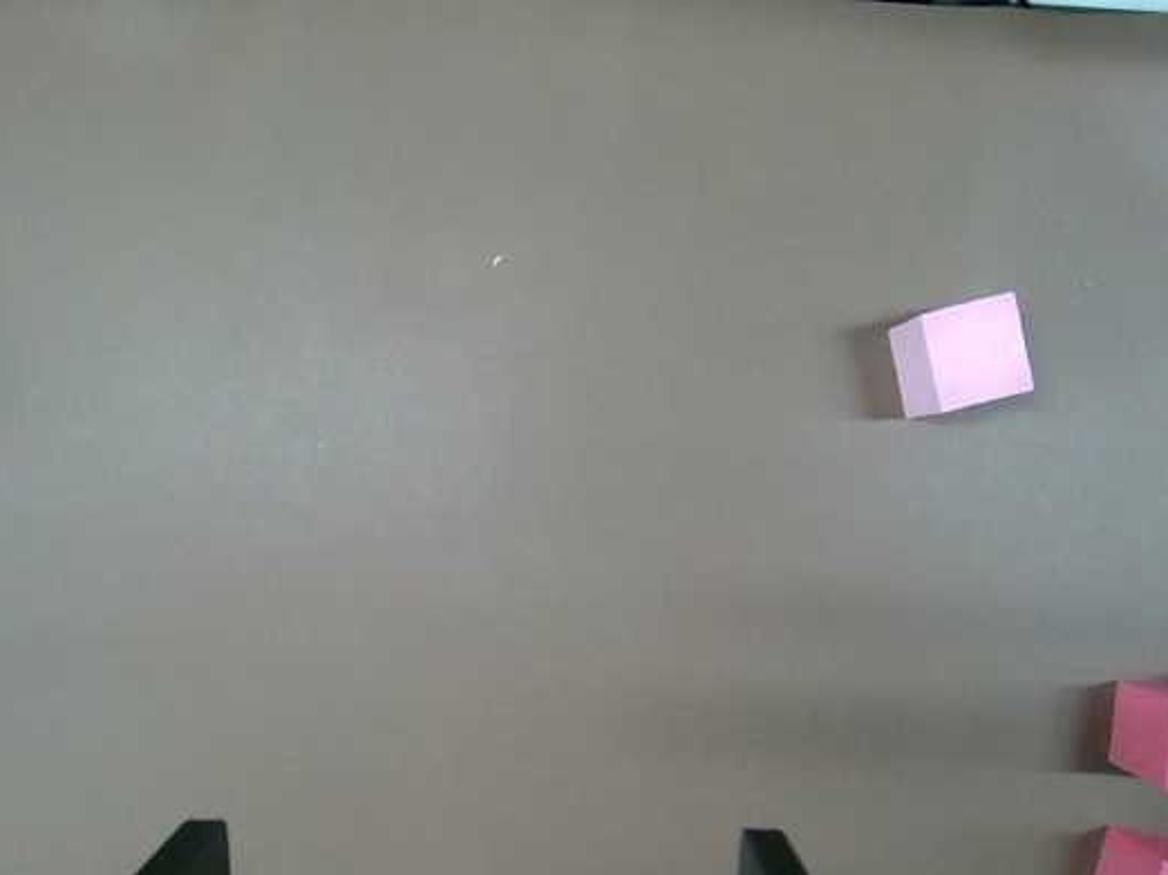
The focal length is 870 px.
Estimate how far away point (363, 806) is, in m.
0.64
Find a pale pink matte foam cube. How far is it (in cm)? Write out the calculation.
Location: (963, 356)
Endpoints: (948, 307), (972, 403)
Size in the image = sqrt((972 - 948)**2 + (403 - 307)**2) = 99 px
Real size ~ 6.1 cm
Distance = focal length * real size / size in the image = 870 * 6.1 / 99 = 53.6 cm
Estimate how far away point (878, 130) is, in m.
0.59
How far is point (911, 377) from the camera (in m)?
0.58
